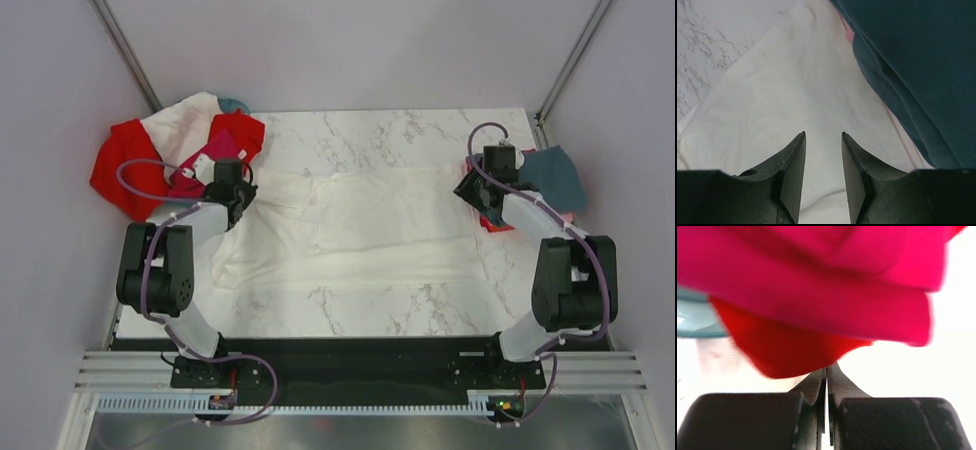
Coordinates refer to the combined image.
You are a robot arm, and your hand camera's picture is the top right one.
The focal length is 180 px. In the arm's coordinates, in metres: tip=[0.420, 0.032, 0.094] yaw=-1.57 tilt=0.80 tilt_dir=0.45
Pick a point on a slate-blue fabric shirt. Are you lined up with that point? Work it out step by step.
Slate-blue fabric shirt: pixel (910, 56)
Going straight down, the gripper lands at: (850, 119)
Error right in the image: about 0.062 m
Error up in the image: about 0.060 m
Image right, in the arm's axes = (cos(yaw), sin(yaw)) = (cos(-1.57), sin(-1.57)) = (0.001, -1.000)
Image up, in the arm's axes = (-sin(yaw), cos(yaw)) = (1.000, 0.001)
Move = error right * image right + error up * image up = 0.062 * (0.001, -1.000) + 0.060 * (1.000, 0.001) = (0.060, -0.062) m
New position = tip + move = (0.420, 0.032) + (0.060, -0.062) = (0.480, -0.030) m
Distance to move = sqrt(0.060^2 + (-0.062)^2) = 0.086 m
Lined up (within 0.02 m)? 0.086 >= 0.02, so no
